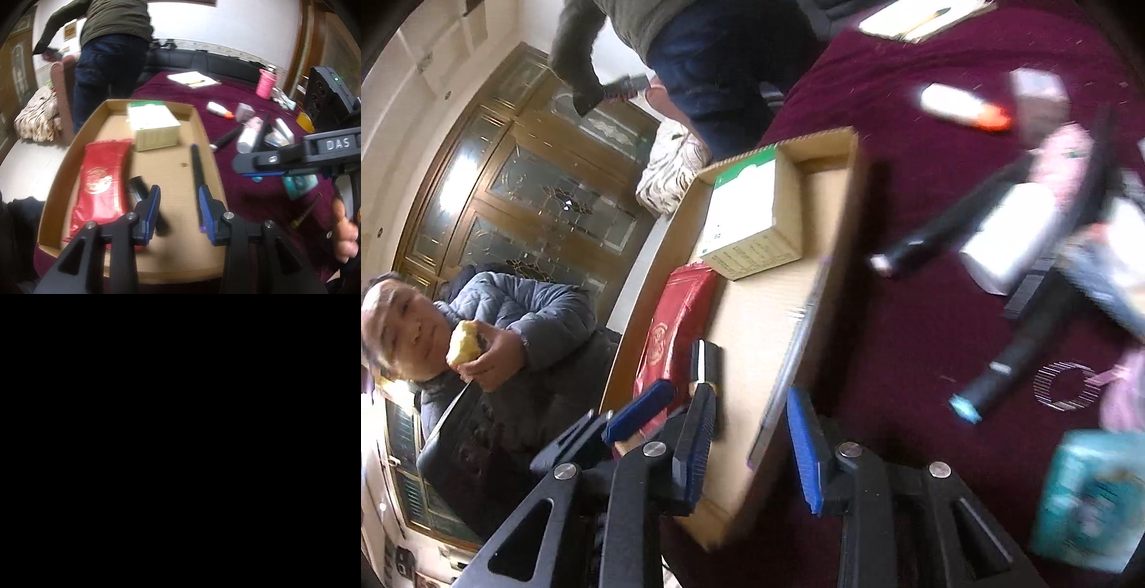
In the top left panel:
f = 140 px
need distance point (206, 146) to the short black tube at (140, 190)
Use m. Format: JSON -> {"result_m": 0.117}
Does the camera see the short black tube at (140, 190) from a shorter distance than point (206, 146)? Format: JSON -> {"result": true}
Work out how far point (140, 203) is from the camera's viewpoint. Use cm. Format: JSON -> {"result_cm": 9.2}
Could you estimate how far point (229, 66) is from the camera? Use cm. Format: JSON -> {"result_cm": 124.8}
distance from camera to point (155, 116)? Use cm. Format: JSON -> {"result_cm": 22.5}
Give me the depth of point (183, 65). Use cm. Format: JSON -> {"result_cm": 124.7}
